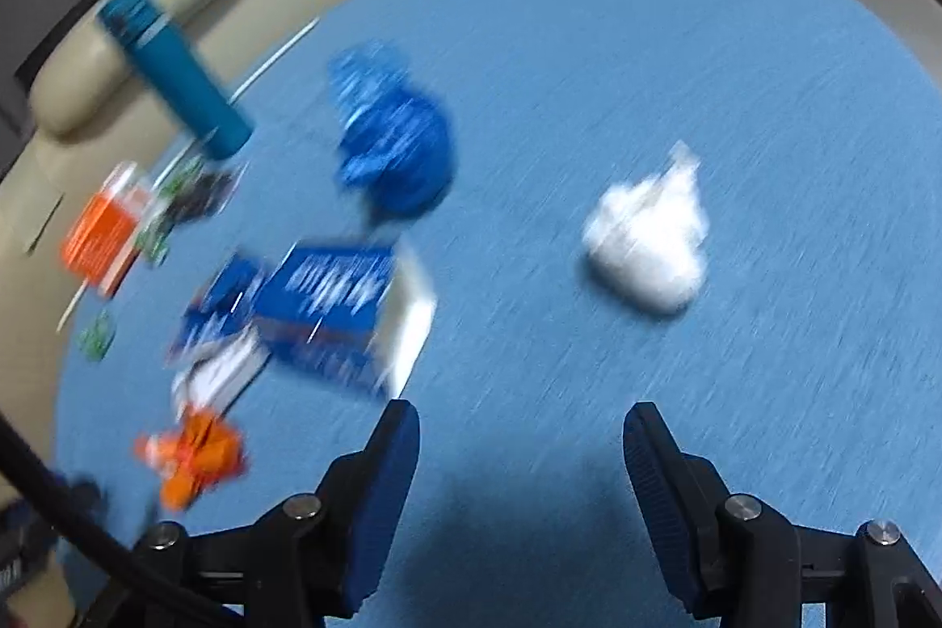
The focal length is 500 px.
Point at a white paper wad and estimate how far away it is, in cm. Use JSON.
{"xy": [645, 243], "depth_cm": 18.8}
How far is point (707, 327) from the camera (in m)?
0.195
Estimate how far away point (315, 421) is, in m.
0.231
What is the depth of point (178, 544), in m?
0.062
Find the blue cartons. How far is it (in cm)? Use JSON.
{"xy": [330, 308], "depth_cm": 21.7}
